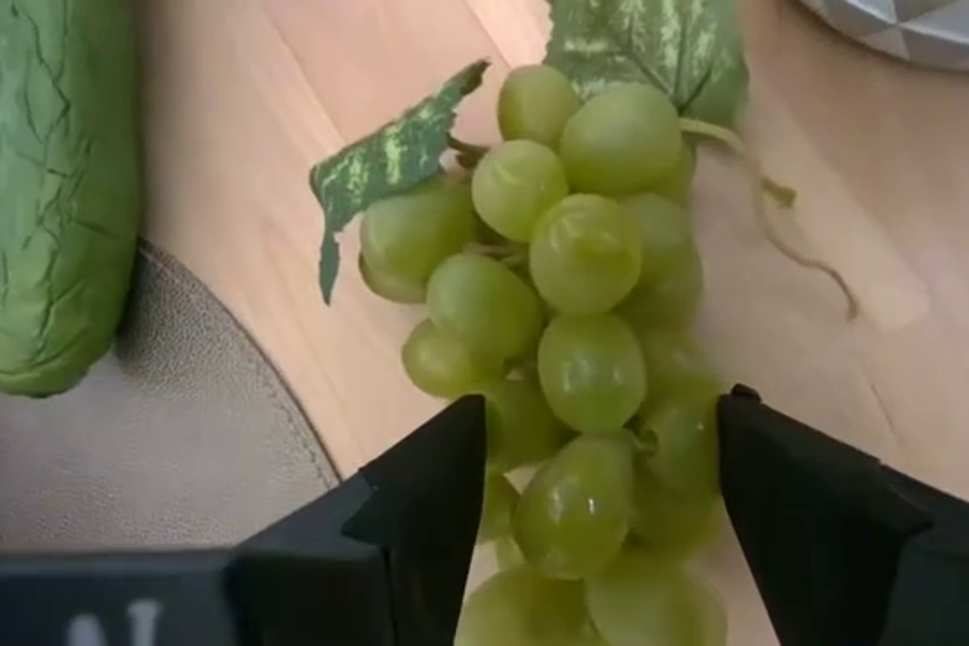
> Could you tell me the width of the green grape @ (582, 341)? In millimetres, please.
17 millimetres
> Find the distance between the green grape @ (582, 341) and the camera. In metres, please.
0.092 metres
